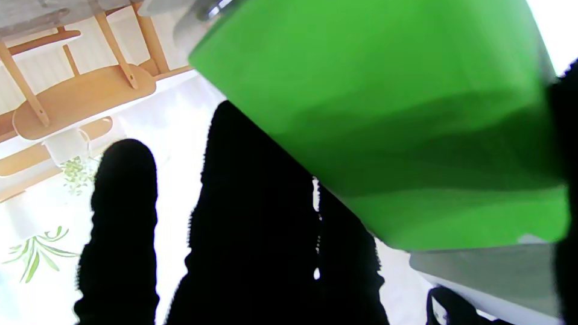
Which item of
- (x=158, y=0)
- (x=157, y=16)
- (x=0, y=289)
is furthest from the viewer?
(x=157, y=16)

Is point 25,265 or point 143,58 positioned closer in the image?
point 25,265

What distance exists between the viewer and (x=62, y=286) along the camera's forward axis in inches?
15.72

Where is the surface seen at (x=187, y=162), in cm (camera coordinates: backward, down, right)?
(-46.4, 0.0, -14.4)

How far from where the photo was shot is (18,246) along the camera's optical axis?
38.6 centimetres

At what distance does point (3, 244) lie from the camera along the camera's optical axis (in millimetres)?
381

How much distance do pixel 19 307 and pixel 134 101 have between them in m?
0.28

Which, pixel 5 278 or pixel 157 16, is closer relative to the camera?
pixel 5 278

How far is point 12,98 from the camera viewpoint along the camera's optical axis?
15.53 inches

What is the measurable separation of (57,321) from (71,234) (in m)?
0.10

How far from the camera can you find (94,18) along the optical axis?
1.425 feet

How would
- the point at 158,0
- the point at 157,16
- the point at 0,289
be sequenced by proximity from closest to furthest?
the point at 158,0 → the point at 0,289 → the point at 157,16

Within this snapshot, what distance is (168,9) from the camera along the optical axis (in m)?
0.37

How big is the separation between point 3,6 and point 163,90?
7.60 inches

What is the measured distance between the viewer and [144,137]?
0.44 metres

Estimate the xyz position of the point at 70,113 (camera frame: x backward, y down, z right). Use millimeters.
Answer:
(-414, -64, -282)

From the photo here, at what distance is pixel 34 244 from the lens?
15.42 inches

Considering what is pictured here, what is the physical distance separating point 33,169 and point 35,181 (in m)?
0.02

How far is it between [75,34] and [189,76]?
154 millimetres

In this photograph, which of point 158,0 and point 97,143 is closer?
point 158,0

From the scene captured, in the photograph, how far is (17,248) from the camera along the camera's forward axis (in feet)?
1.26

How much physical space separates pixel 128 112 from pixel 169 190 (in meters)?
0.12

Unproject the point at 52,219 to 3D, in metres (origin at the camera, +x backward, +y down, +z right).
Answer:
(-0.399, 0.070, -0.294)
